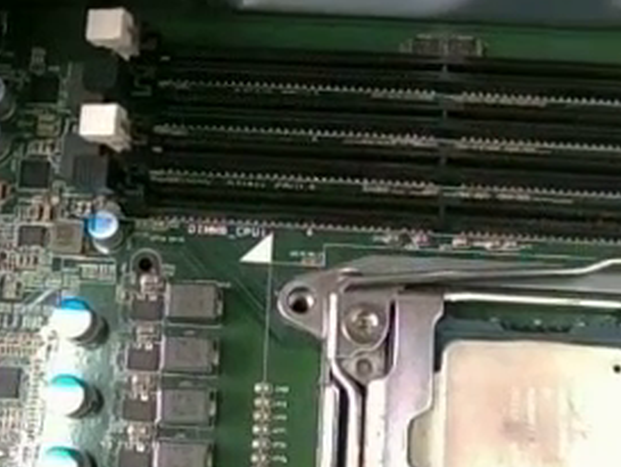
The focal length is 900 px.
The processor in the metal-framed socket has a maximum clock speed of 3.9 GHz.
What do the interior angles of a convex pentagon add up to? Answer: The interior angles of a convex pentagon add up to 540 degrees.
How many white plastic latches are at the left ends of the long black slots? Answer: Two latches
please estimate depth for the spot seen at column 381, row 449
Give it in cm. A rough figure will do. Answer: The photo places the spot seen at column 381, row 449 at a depth of 17 cm.
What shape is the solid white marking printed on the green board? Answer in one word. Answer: Triangle
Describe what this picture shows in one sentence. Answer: It shows a close-up of a green computer motherboard with long black memory slots at the top, a metal-framed processor socket at the lower right, and small electronic components on the left.
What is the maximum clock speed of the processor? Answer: The processor's maximum clock speed is 3.9 GHz.
